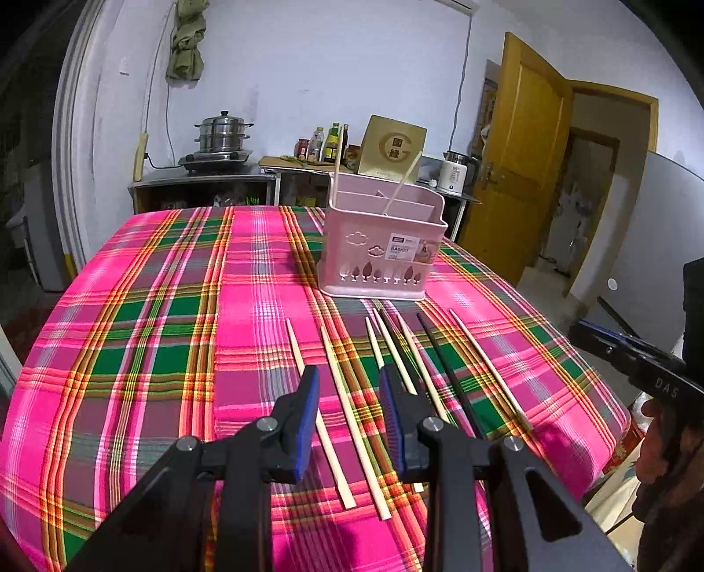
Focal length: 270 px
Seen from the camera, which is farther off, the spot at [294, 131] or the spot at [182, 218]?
spot at [294, 131]
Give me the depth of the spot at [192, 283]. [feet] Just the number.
1.0
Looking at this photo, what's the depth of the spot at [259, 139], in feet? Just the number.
4.3
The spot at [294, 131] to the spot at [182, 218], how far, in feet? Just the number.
3.8
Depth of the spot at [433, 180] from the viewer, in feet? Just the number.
4.4
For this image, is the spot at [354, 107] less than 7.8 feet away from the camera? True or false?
True.
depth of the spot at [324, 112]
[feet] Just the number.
4.2
